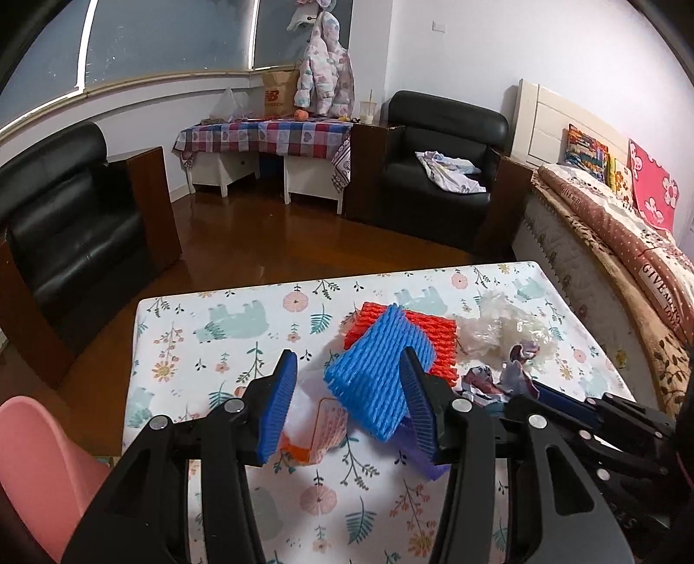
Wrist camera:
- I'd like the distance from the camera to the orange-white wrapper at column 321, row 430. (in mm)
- Depth: 132 millimetres.
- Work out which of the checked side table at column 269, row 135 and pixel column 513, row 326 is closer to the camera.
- The closer one is pixel column 513, row 326.
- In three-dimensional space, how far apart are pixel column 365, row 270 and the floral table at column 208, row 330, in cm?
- ~95.3 centimetres
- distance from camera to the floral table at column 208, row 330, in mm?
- Approximately 211 millimetres.
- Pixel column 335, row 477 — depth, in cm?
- Its depth is about 13.9 centimetres.
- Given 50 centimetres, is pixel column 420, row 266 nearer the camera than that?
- No.
